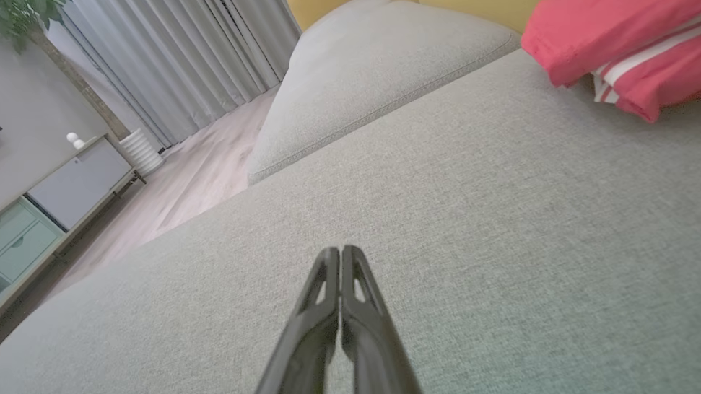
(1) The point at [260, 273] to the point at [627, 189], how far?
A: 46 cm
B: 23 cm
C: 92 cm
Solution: B
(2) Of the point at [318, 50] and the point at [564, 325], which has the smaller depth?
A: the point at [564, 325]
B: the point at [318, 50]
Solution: A
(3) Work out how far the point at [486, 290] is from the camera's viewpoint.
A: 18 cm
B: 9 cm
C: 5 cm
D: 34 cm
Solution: A
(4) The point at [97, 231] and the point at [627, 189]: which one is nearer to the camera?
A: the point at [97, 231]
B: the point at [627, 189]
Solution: B
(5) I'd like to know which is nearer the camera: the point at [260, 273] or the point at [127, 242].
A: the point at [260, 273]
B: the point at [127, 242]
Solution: A
